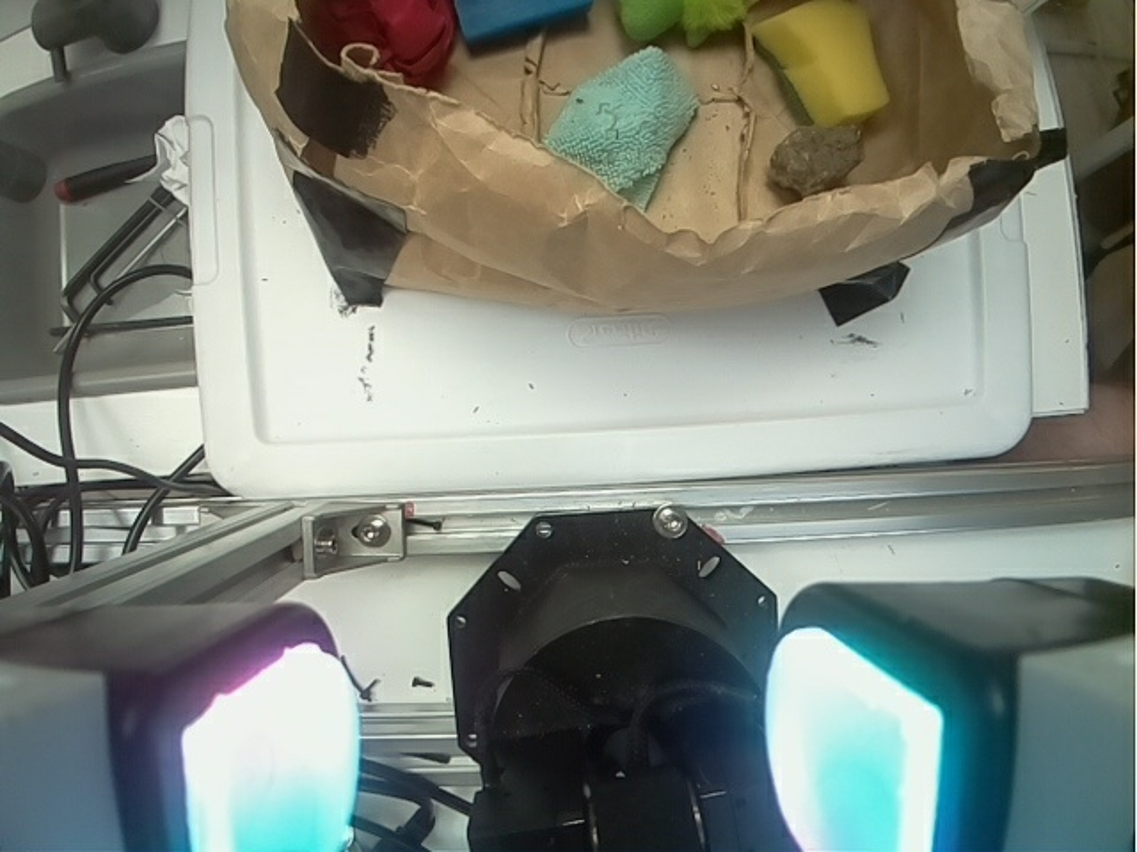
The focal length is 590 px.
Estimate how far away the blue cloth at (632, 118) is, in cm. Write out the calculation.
Actual size: about 4.9 cm
Edges: (582, 86), (673, 144)
Apparent size = sqrt((673 - 582)^2 + (144 - 86)^2) = 108 px
Depth = focal length * actual size / apparent size = 590 * 4.9 / 108 = 26.8 cm
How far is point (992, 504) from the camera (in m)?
0.278
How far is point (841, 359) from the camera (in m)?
0.282
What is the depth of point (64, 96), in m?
0.344
